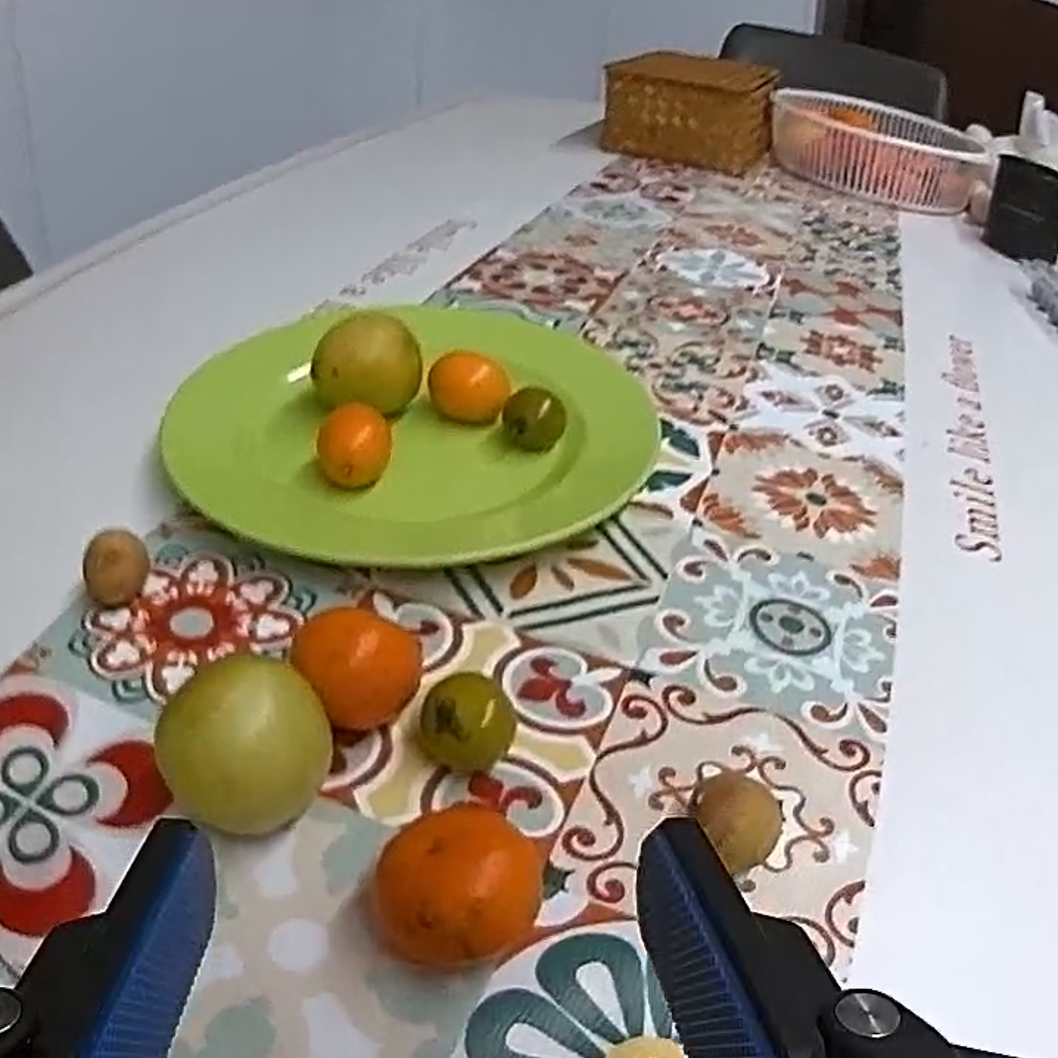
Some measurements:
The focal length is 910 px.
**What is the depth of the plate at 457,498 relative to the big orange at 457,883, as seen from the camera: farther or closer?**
farther

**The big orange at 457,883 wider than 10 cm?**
no

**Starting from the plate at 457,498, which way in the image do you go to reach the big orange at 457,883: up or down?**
down

